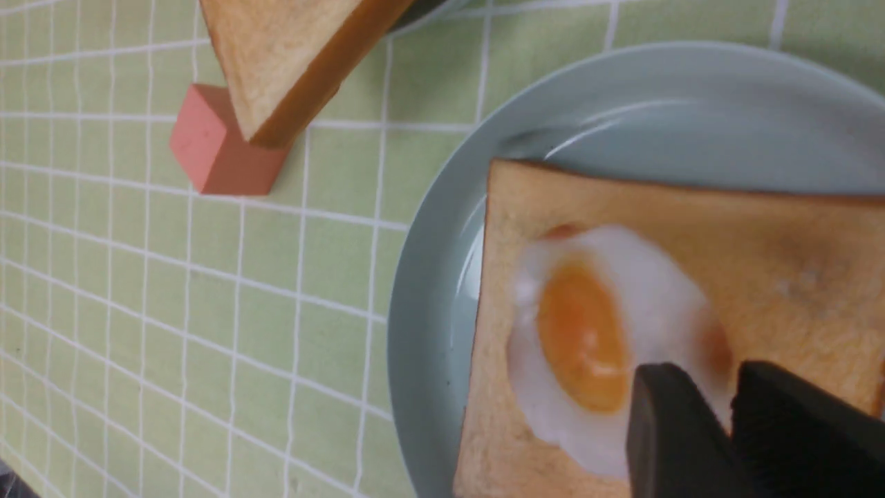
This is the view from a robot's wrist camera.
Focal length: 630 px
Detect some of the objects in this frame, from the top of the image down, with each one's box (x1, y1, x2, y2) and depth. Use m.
toasted bread slice: [201, 0, 413, 147]; 0.211 m
light blue plate: [388, 43, 885, 498]; 0.175 m
pink cube: [169, 84, 291, 196]; 0.276 m
toasted bread slice: [454, 160, 885, 498]; 0.152 m

